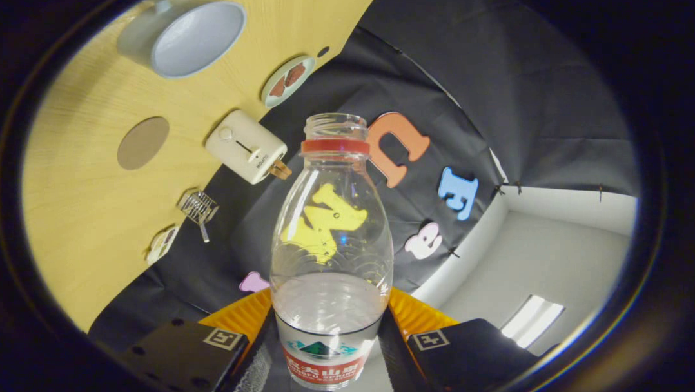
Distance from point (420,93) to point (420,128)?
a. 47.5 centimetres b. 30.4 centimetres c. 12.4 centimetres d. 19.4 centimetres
d
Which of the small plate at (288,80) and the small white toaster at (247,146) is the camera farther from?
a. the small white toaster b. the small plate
b
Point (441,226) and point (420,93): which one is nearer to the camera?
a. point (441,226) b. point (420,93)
b
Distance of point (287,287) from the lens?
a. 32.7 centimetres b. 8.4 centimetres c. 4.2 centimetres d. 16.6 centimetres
b
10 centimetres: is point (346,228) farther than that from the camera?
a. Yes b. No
b
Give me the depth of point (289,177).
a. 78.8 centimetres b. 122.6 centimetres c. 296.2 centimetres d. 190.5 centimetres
a
